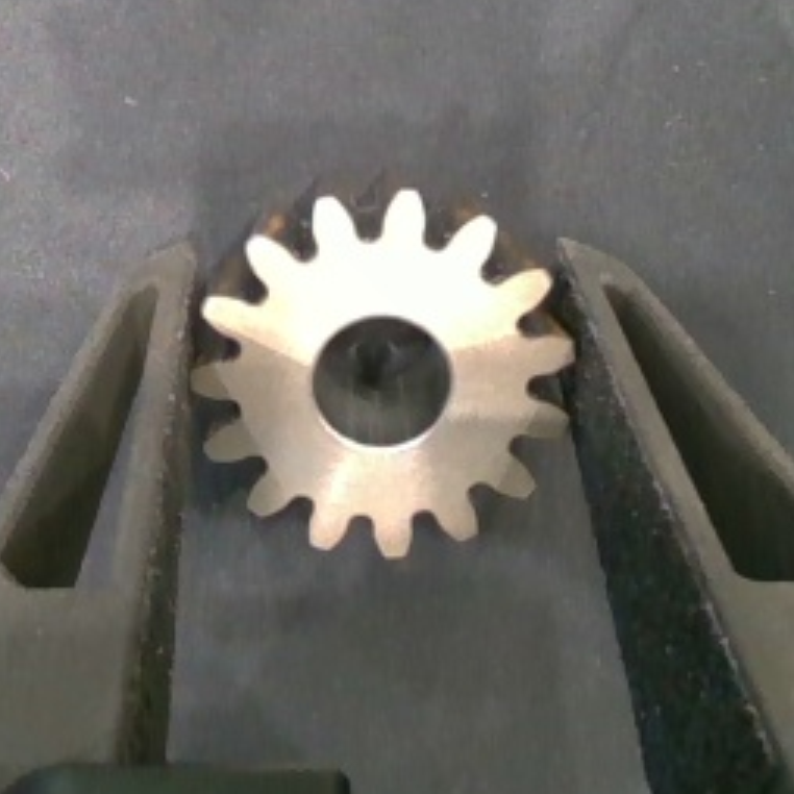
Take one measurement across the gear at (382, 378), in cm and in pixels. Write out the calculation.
Physical span ≈ 3.8 cm
Edges: (365, 513), (407, 191)
Apparent span = √((407 - 365)² + (513 - 191)²) = 325 px
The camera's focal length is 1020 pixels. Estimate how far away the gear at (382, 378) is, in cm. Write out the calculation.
Depth = focal length · physical span / apparent span = 1020 · 3.8 / 325 = 11.9 cm
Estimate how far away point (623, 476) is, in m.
0.094
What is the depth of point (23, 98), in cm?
13.0
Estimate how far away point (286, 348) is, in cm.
11.7
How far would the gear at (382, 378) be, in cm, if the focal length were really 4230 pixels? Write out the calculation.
Depth = focal length · physical span / apparent span = 4230 · 3.8 / 325 = 49.5 cm
